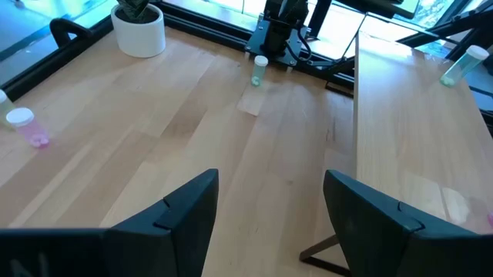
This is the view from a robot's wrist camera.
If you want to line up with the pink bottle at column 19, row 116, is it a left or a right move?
I'd say left.
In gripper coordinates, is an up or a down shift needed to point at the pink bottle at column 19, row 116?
It's down.
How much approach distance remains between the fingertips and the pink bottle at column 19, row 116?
0.220 m forward.
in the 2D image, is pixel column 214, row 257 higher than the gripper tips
No.
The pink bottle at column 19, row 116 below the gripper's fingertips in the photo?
No.
